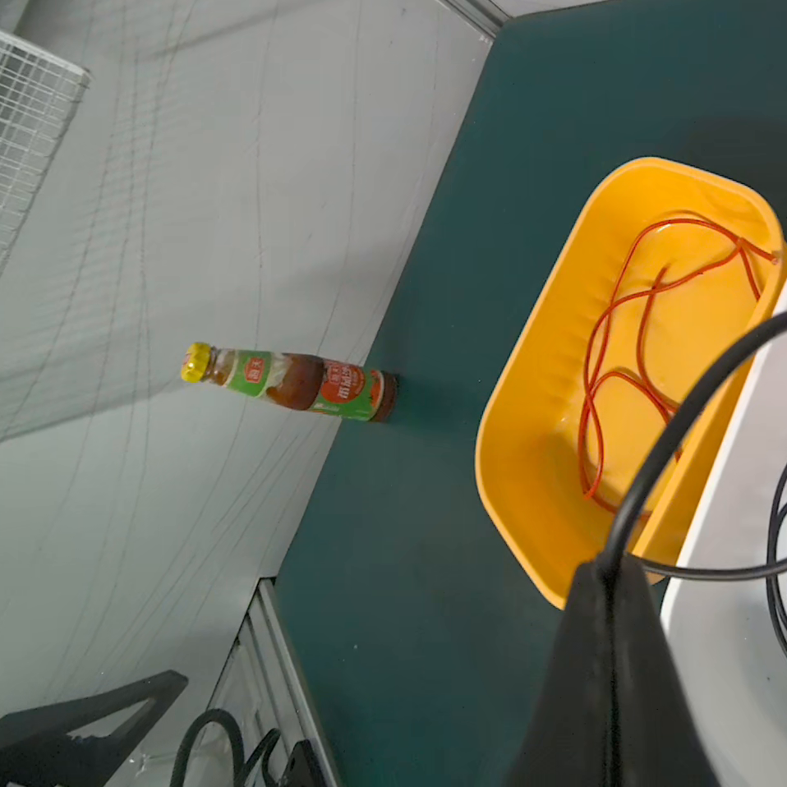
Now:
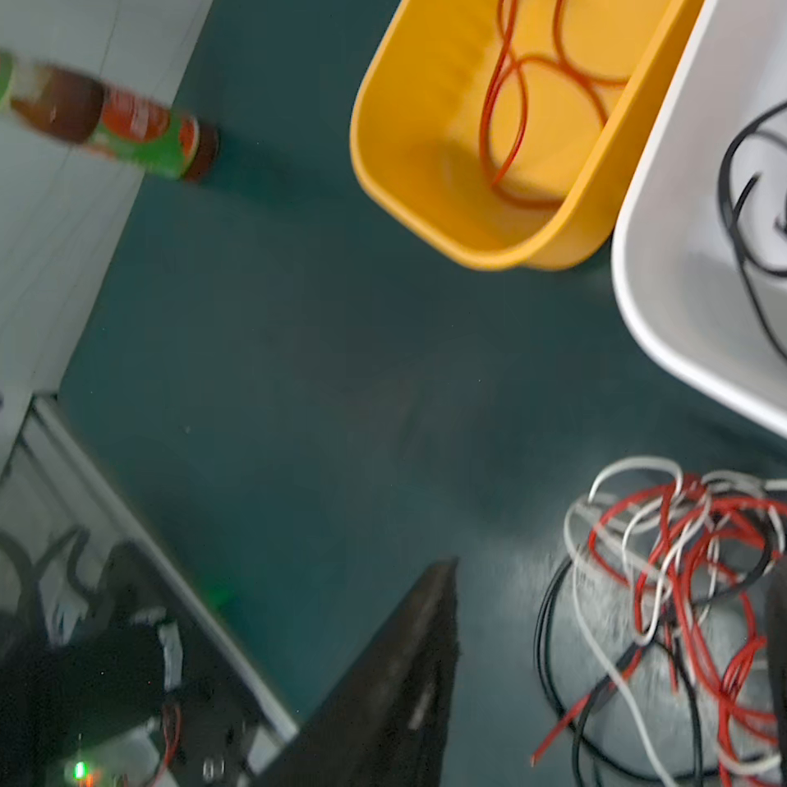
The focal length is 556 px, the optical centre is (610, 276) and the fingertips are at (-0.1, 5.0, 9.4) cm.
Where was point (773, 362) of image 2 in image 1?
out of view
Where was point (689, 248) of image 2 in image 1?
[740, 600]
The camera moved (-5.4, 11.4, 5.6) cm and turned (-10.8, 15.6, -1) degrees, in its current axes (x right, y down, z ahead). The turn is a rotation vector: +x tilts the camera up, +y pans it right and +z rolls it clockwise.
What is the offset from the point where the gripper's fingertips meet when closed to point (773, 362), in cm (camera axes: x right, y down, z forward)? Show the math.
In image 1: out of view, so can't triangulate
Depth by eye ≈ 24.7 cm
Right of the camera ≈ 7.2 cm
Down from the camera ≈ 3.6 cm
Offset = (right, down, depth) - fingertips = (7.2, 3.6, 24.7) - (-0.1, 5.0, 9.4) = (7.3, -1.4, 15.3) cm
Is that point where the fingertips would close? no
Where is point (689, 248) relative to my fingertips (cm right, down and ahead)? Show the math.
In image 1: (740, 600)
Lens distortion: small, but non-square pixels can throw off triangulation
Depth by eye ≈ 26.1 cm
Right of the camera = (x - centre x) * depth / focal length = (689 - 610) * 26.1 / 556 = 3.7 cm
Down from the camera = (y - centre y) * depth / focal length = (248 - 276) * 26.1 / 556 = -1.3 cm
Offset = (right, down, depth) - fingertips = (3.7, -1.3, 26.1) - (-0.1, 5.0, 9.4) = (3.8, -6.3, 16.7) cm
Is that point where the fingertips would close? no
